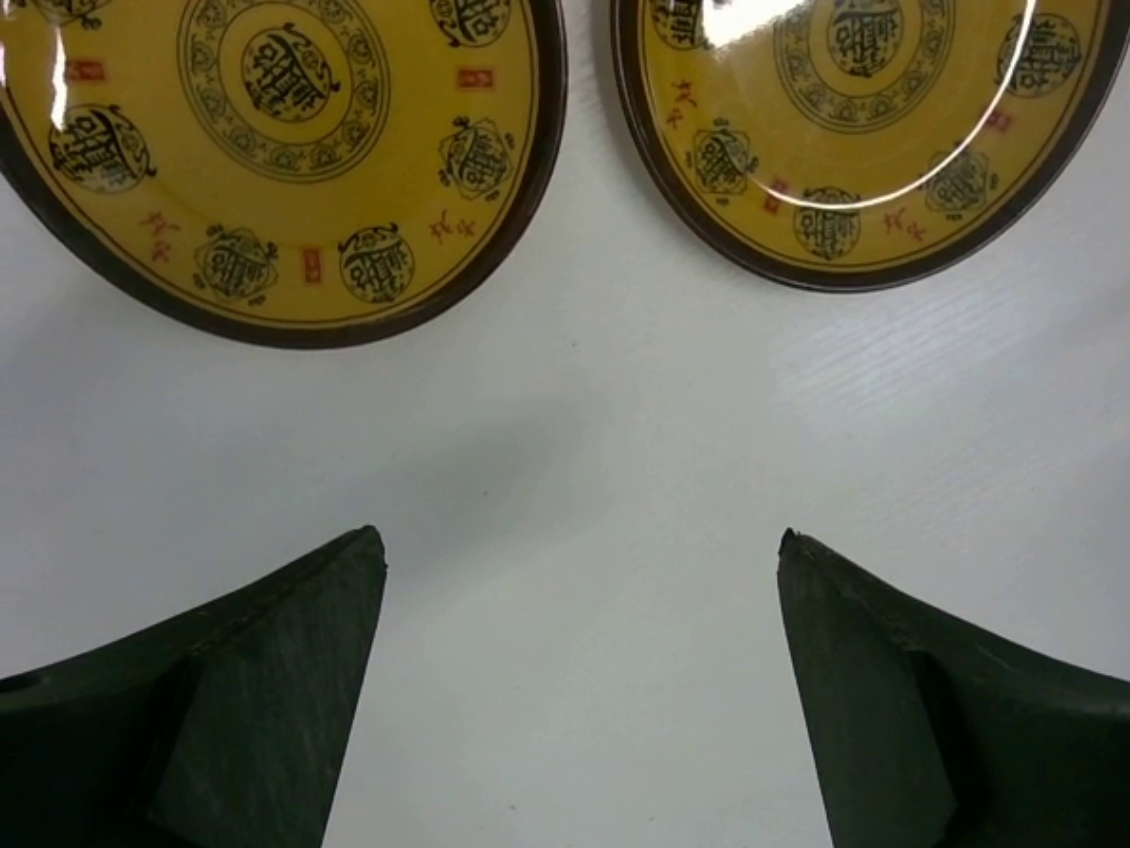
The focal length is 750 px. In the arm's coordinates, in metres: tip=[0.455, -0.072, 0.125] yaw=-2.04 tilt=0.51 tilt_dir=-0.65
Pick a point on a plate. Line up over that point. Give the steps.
Plate: at (844, 143)
Where the gripper would land: (559, 393)
Error right in the image ≈ 0.089 m
Error up in the image ≈ 0.079 m
Image right, in the arm's axes = (cos(yaw), sin(yaw)) = (cos(-2.04), sin(-2.04)) = (-0.452, -0.892)
Image up, in the arm's axes = (-sin(yaw), cos(yaw)) = (0.892, -0.452)
Move = error right × image right + error up × image up = 0.089 × (-0.452, -0.892) + 0.079 × (0.892, -0.452) = (0.030, -0.115) m
Target = tip + move = (0.455, -0.072) + (0.030, -0.115) = (0.485, -0.187) m
Length of the move = √(0.030² + (-0.115)²) = 0.119 m
Lined up before the move (within 0.02 m)? 0.119 ≥ 0.02, so no
